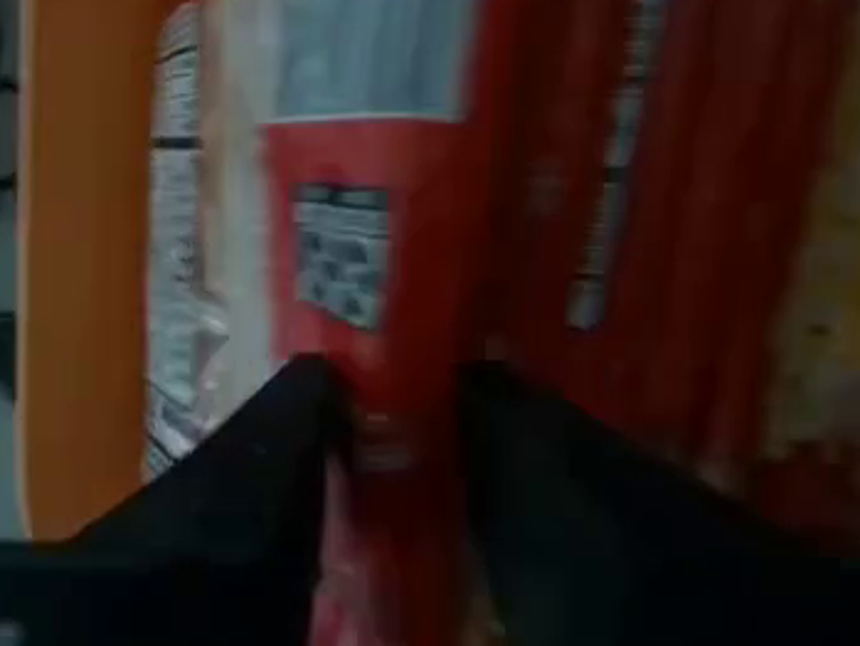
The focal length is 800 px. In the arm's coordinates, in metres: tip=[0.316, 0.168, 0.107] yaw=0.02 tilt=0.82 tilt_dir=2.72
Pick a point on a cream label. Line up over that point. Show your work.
Cream label: at (363, 200)
Spot straight below the gripper: (407, 398)
Error right in the picture ≈ 0.002 m
Error up in the picture ≈ 0.026 m
Picture right, in the arm's axes = (cos(yaw), sin(yaw)) = (cos(0.02), sin(0.02)) = (1.000, 0.020)
Picture up, in the arm's axes = (-sin(yaw), cos(yaw)) = (-0.020, 1.000)
Move = error right × picture right + error up × picture up = 0.002 × (1.000, 0.020) + 0.026 × (-0.020, 1.000) = (0.001, 0.026) m
New position = tip + move = (0.316, 0.168) + (0.001, 0.026) = (0.317, 0.194) m
Distance to move = √(0.001² + 0.026²) = 0.026 m
Already lined up (within 0.02 m)? 0.026 ≥ 0.02, so no
